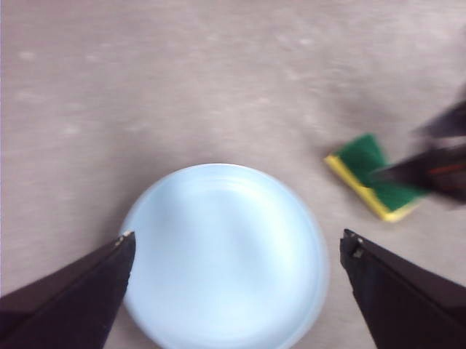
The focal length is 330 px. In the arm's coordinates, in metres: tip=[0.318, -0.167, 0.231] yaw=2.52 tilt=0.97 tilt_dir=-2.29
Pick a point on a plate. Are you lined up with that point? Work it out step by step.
Plate: at (230, 270)
Where the gripper would land if lowered vertically: (206, 332)
Offset right in the picture: about 0.022 m
Offset up in the picture: about 0.057 m
Picture right, in the arm's axes = (cos(yaw), sin(yaw)) = (cos(2.52), sin(2.52)) = (-0.813, 0.582)
Picture up, in the arm's axes = (-sin(yaw), cos(yaw)) = (-0.582, -0.813)
Move = offset right * picture right + offset up * picture up = 0.022 * (-0.813, 0.582) + 0.057 * (-0.582, -0.813) = (-0.051, -0.034) m
New position = tip + move = (0.318, -0.167) + (-0.051, -0.034) = (0.267, -0.201) m
Distance to move = sqrt((-0.051)^2 + (-0.034)^2) = 0.061 m
Lined up (within 0.02 m)? 0.061 >= 0.02, so no
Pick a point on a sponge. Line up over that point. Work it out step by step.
Sponge: at (354, 161)
Where the gripper would land if lowered vertically: (206, 332)
Offset right in the picture: about 0.171 m
Offset up in the picture: about 0.191 m
Picture right, in the arm's axes = (cos(yaw), sin(yaw)) = (cos(2.52), sin(2.52)) = (-0.813, 0.582)
Picture up, in the arm's axes = (-sin(yaw), cos(yaw)) = (-0.582, -0.813)
Move = offset right * picture right + offset up * picture up = 0.171 * (-0.813, 0.582) + 0.191 * (-0.582, -0.813) = (-0.250, -0.056) m
New position = tip + move = (0.318, -0.167) + (-0.250, -0.056) = (0.068, -0.223) m
Distance to move = sqrt((-0.250)^2 + (-0.056)^2) = 0.256 m
Lined up before the move (within 0.02 m)? 0.256 >= 0.02, so no
